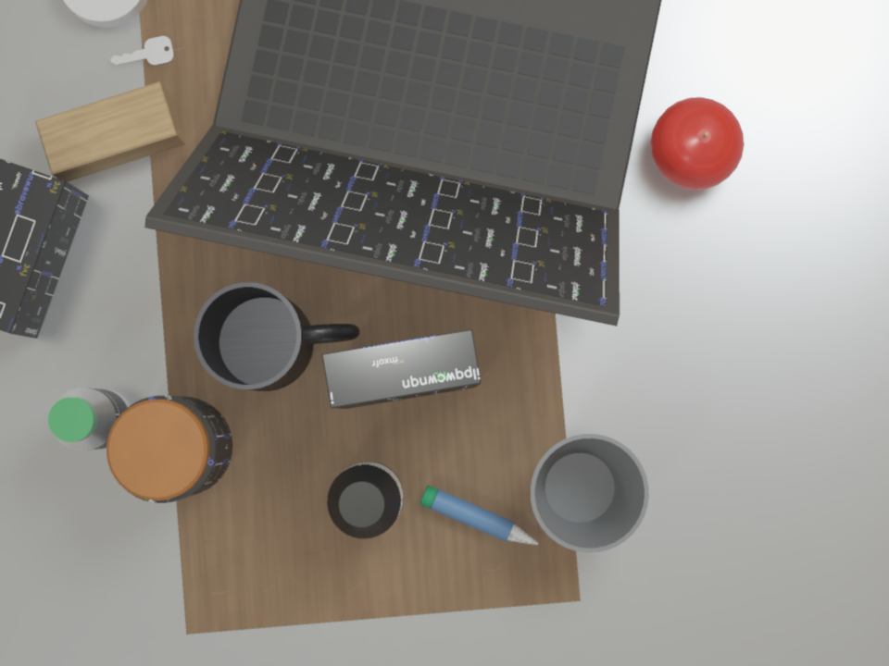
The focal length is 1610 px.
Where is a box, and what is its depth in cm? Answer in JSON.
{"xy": [401, 370], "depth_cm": 100.1}
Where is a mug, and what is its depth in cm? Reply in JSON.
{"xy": [258, 338], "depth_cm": 117.8}
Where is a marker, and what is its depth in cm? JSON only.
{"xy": [473, 516], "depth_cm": 116.1}
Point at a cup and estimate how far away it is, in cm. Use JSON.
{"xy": [589, 493], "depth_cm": 117.4}
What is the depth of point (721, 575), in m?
1.175
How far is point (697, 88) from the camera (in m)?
1.193
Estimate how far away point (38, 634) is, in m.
1.172
